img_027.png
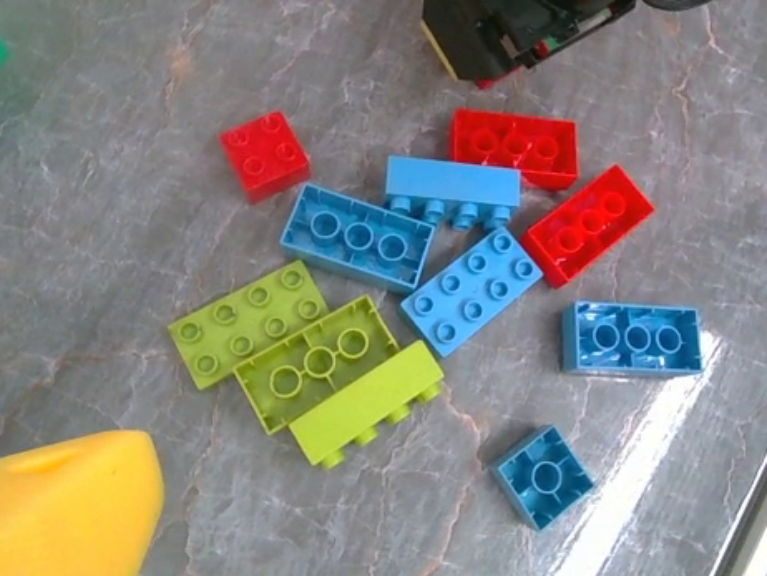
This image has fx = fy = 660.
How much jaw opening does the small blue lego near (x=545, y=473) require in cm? 3.5
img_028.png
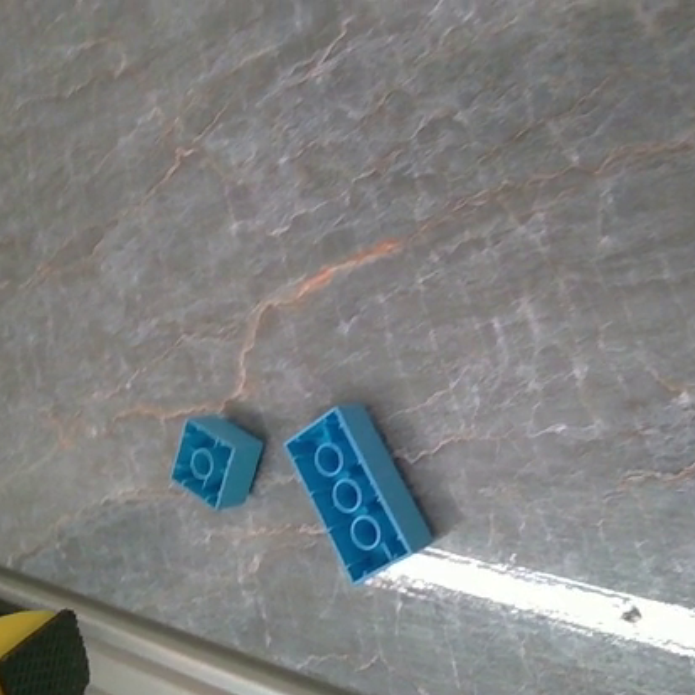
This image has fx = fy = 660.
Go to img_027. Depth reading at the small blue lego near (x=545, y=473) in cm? 28.5
